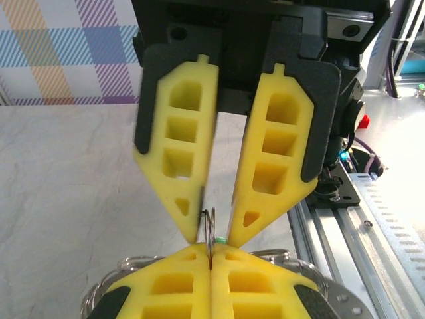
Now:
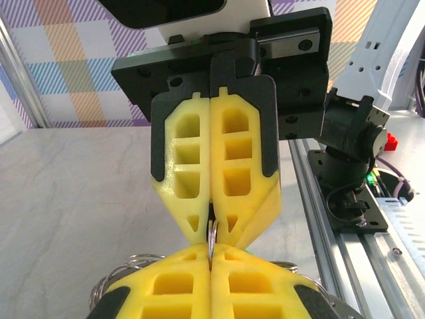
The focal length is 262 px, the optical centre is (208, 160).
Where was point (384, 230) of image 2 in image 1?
[356, 204]
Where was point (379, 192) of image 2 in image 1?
[352, 168]
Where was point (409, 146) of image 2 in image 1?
[379, 124]
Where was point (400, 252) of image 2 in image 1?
[371, 225]
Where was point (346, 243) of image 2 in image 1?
[320, 218]
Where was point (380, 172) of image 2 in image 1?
[352, 149]
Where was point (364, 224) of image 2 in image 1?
[338, 199]
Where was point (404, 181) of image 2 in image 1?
[375, 157]
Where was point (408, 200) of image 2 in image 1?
[378, 175]
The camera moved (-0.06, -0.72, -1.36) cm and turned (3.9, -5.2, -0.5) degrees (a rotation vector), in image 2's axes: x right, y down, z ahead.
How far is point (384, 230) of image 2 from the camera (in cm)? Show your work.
Same point in image 1: (356, 204)
Lens distortion: small
Without the rotation = (356, 204) rotated by (-3.9, 5.2, 0.5) degrees = (391, 227)
Parallax in x = 391 − 384 = 7 px, too small to triangulate
Depth ≈ 34.0 cm
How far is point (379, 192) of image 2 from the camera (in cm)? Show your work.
Same point in image 1: (352, 168)
Lens distortion: small
Without the rotation = (352, 168) rotated by (-3.9, 5.2, 0.5) degrees = (385, 188)
Parallax in x = 385 − 379 = 6 px, too small to triangulate
Depth ≈ 41.0 cm
